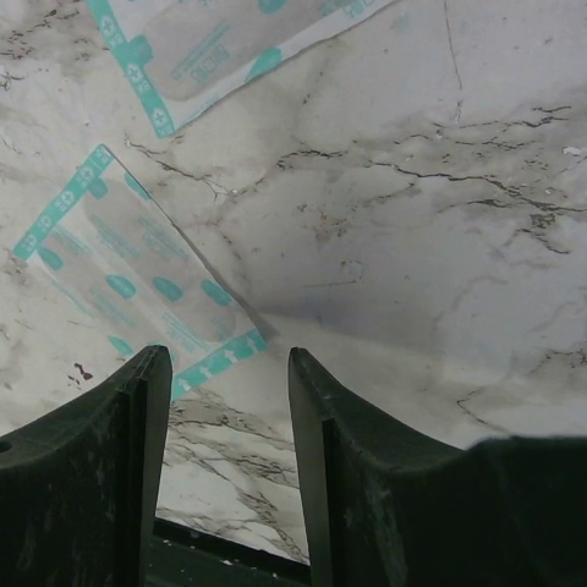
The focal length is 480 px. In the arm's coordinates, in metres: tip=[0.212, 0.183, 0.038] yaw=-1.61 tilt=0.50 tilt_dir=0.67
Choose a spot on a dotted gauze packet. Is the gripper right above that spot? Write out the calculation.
Dotted gauze packet: at (104, 243)
Going straight down, the gripper lands at: (254, 318)
Offset right in the picture ≈ -0.057 m
Offset up in the picture ≈ 0.022 m
Picture right, in the arm's axes = (cos(yaw), sin(yaw)) = (cos(-1.61), sin(-1.61)) = (-0.039, -0.999)
Picture up, in the arm's axes = (-sin(yaw), cos(yaw)) = (0.999, -0.039)
Move = offset right × picture right + offset up × picture up = -0.057 × (-0.039, -0.999) + 0.022 × (0.999, -0.039) = (0.024, 0.056) m
Target = tip + move = (0.212, 0.183) + (0.024, 0.056) = (0.236, 0.239) m
Length of the move = √(0.024² + 0.056²) = 0.061 m
Lined up (within 0.02 m)? 0.061 ≥ 0.02, so no
